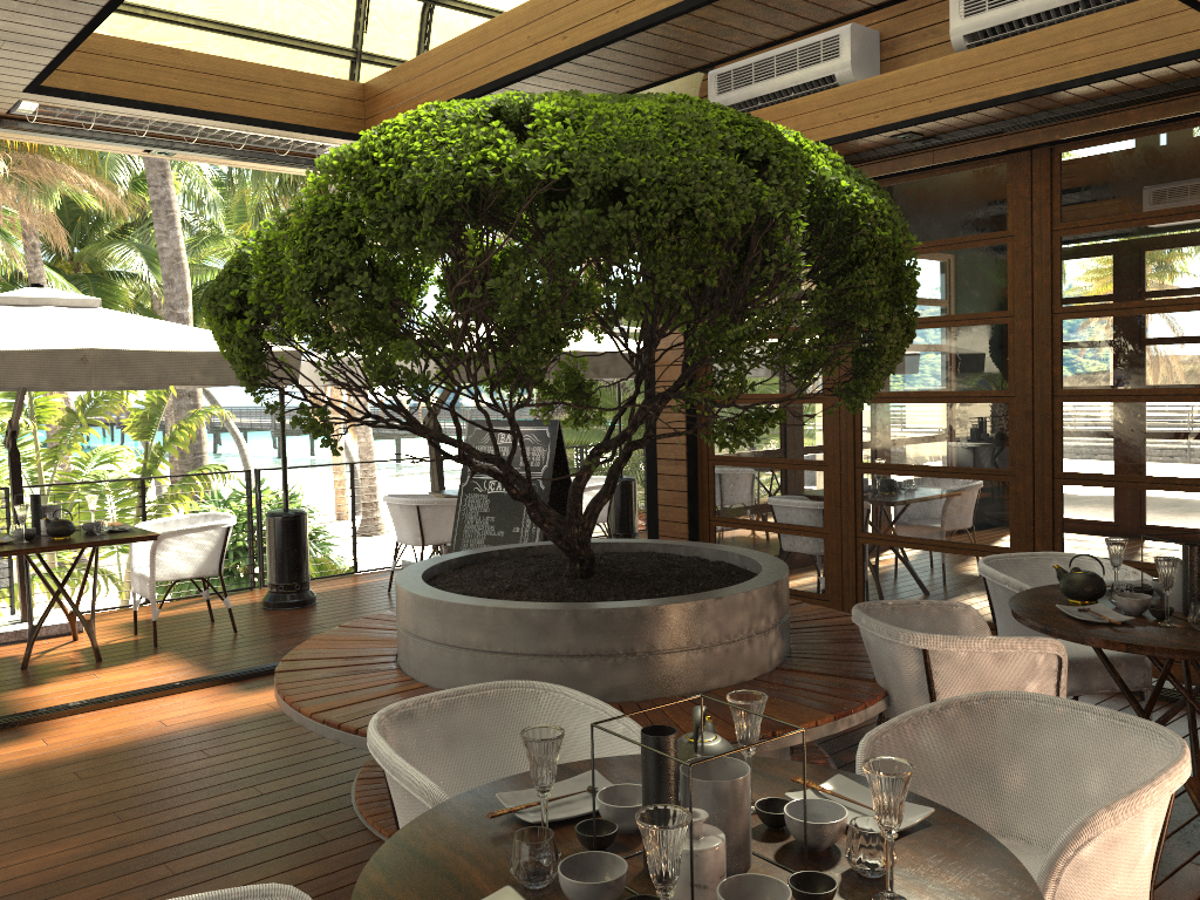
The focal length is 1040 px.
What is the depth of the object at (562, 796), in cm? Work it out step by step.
Edges: (489, 814), (611, 785)
Actual span ~ 25.5 cm
Span in the image = sqrt((611 - 489)**2 + (814 - 785)**2) = 125 px
Distance = focal length * actual span / span in the image = 1040 * 25.5 / 125 = 212.2 cm
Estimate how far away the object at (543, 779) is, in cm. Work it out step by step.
Edges: (544, 724), (544, 828)
Actual span ~ 18.8 cm
Span in the image = 828 - 724 = 104 px
Distance = focal length * actual span / span in the image = 1040 * 18.8 / 104 = 188.0 cm
